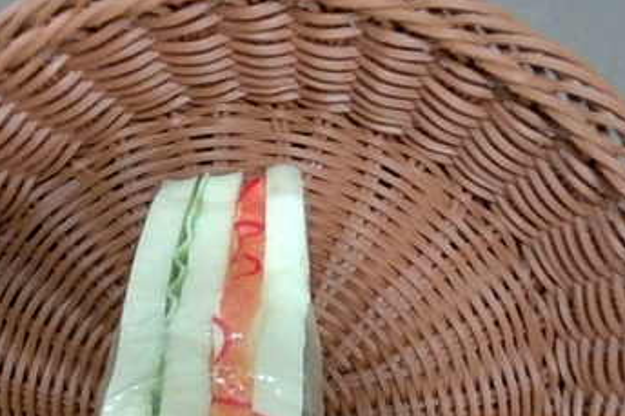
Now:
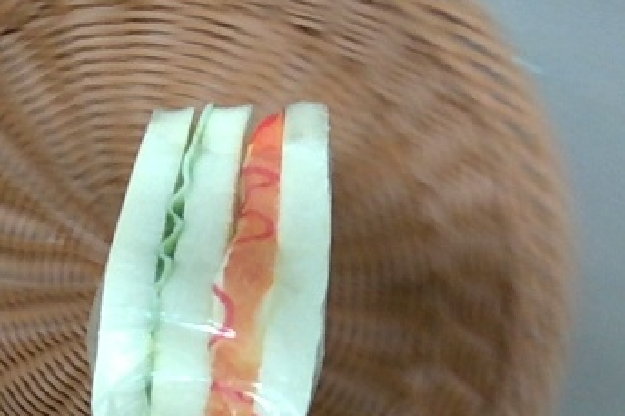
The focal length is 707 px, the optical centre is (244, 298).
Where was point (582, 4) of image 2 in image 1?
out of view
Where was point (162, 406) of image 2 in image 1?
moved
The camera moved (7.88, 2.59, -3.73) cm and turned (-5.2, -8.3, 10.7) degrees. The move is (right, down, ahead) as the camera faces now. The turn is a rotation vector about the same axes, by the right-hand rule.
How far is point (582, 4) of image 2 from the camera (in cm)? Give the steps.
Match in image 1: out of view, so can't triangulate
Depth by eye ~ 25.1 cm
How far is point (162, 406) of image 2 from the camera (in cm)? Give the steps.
Match in image 1: it moved, so can't triangulate
Depth by eye ~ 13.6 cm
